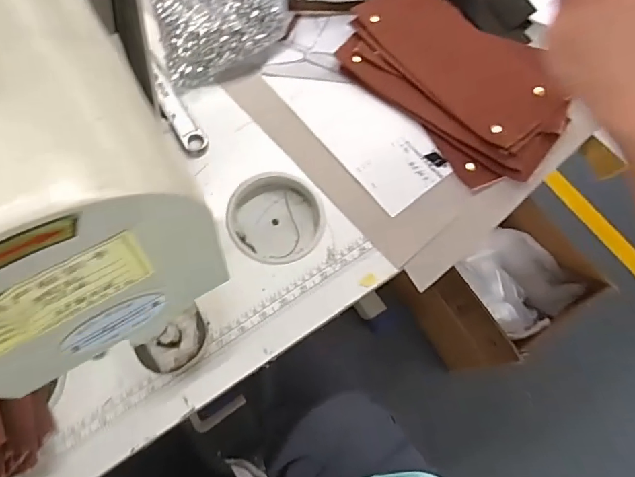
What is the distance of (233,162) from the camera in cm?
53.1

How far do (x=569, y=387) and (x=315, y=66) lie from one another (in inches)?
37.52

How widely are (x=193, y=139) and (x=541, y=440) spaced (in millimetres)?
1100

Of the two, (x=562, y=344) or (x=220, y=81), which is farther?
(x=562, y=344)

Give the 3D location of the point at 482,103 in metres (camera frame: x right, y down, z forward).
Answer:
(0.191, -0.162, 0.577)

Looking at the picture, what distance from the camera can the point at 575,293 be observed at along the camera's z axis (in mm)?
1016

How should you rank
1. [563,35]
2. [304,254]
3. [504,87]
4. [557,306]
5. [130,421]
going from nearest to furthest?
1. [563,35]
2. [130,421]
3. [304,254]
4. [504,87]
5. [557,306]

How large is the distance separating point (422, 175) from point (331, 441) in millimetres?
340

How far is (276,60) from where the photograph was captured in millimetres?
570

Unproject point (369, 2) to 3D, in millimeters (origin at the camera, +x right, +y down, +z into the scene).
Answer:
(65, -309, 602)

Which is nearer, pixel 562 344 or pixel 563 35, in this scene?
pixel 563 35

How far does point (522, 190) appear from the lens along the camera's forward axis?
21.62 inches

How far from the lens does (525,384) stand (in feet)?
3.97

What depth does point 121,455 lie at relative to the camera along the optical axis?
425 millimetres

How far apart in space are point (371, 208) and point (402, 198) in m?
0.04

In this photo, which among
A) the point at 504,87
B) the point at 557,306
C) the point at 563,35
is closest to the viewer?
the point at 563,35

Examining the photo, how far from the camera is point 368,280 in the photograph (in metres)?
0.50

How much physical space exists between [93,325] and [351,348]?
38.45 inches

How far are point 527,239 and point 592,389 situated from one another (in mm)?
347

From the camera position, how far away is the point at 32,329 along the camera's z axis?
16.5 centimetres

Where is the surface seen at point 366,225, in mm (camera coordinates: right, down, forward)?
(51, -17, 527)

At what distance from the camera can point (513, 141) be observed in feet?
1.79

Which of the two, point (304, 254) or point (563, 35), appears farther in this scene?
point (304, 254)
